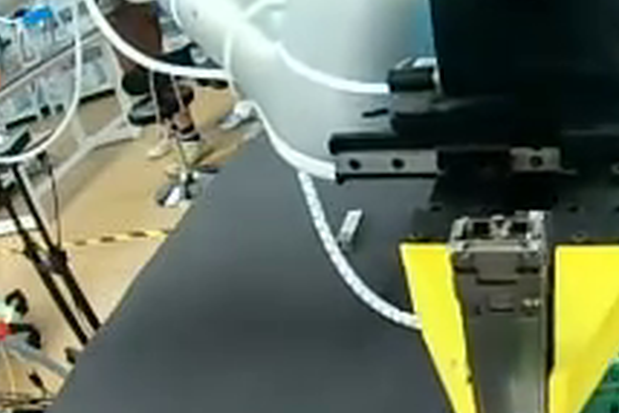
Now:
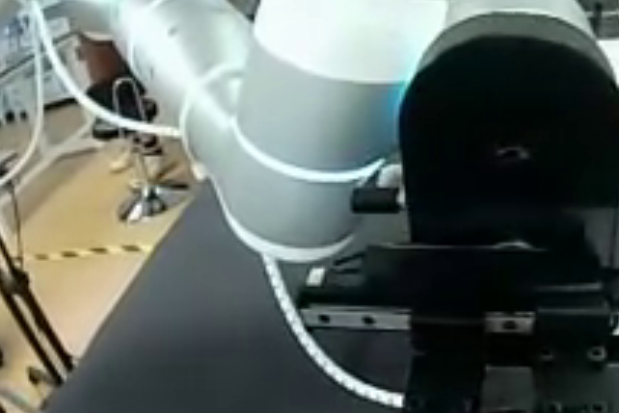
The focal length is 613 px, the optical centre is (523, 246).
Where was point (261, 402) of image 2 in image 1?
[297, 332]
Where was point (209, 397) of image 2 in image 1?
[245, 330]
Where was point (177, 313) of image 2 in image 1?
[215, 257]
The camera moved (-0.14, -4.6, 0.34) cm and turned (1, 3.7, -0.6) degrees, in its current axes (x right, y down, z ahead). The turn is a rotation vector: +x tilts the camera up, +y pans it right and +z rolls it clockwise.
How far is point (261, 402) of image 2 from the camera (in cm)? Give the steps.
Same point in image 1: (297, 332)
Lens distortion: too large to triangulate
Estimated depth ≈ 41.3 cm
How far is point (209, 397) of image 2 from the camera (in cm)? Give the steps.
Same point in image 1: (245, 330)
Lens distortion: too large to triangulate
Estimated depth ≈ 42.0 cm
